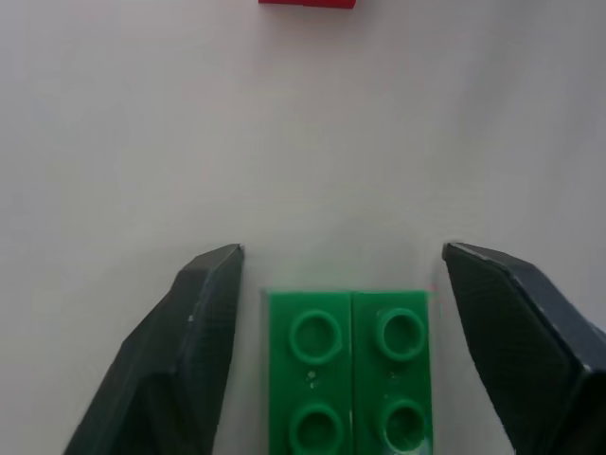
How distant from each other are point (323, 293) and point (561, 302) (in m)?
0.045

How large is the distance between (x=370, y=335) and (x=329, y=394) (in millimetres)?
16

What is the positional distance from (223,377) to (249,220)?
1.67 inches

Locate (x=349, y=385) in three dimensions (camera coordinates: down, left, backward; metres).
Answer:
(0.034, -0.010, -0.080)

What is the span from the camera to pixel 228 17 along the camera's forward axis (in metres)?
0.110

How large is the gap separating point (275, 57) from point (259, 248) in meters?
0.057

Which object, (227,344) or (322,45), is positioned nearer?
(227,344)

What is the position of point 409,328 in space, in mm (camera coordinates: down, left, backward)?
(23, -24, -85)

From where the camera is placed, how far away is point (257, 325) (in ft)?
0.320

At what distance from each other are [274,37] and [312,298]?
0.078m

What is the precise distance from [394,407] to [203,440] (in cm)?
3.9

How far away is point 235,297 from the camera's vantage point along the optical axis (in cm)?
8.6

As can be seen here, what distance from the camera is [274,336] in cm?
8.2

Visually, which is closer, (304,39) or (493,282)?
(493,282)

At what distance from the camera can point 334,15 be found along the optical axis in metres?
0.113

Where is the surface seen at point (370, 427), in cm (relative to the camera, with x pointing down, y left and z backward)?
(4.3, -1.4, -7.9)

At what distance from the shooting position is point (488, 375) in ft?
0.252

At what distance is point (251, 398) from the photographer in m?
0.094

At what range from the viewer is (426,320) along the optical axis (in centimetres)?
8.6

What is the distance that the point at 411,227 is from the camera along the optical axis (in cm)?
10.7

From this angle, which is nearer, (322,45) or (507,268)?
(507,268)
